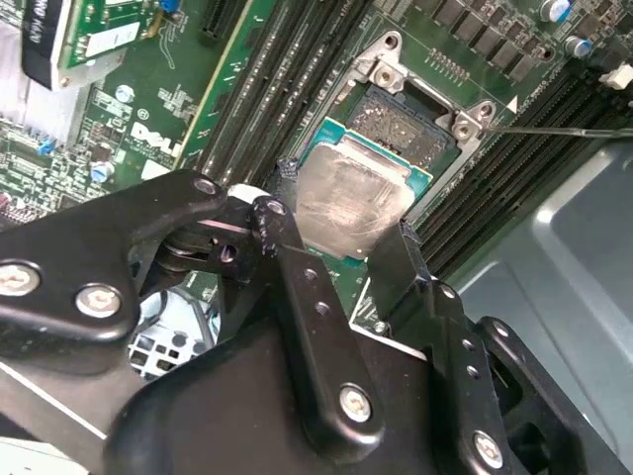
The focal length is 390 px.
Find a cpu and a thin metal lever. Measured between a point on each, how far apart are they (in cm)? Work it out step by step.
Cpu: pixel (351, 197), depth ≈ 14.3 cm
Thin metal lever: pixel (559, 130), depth ≈ 18.8 cm
Offset in the image plane ≈ 11.1 cm
Depth offset = 18.8 - 14.3 = 4.5 cm
Straight-line distance = √(offset in the image plane² + depth offset²) = √(11.1² + 4.5²) = 12.0 cm
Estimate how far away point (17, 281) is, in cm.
5.7
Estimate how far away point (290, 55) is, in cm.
17.0
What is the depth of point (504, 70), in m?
0.172
